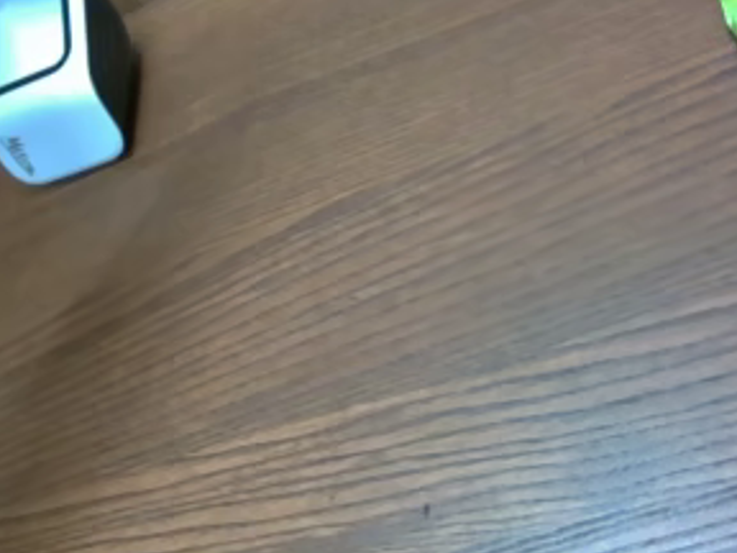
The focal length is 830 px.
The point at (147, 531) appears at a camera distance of 37.9cm.
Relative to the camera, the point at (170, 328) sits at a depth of 43.9cm.
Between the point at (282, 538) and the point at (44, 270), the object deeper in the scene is the point at (44, 270).
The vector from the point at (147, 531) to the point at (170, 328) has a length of 11.0cm.
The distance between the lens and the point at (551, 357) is 35.8cm.
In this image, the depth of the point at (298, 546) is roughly 35.0cm.
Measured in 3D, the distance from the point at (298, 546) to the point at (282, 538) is 0.8cm.
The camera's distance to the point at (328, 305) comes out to 41.0cm.
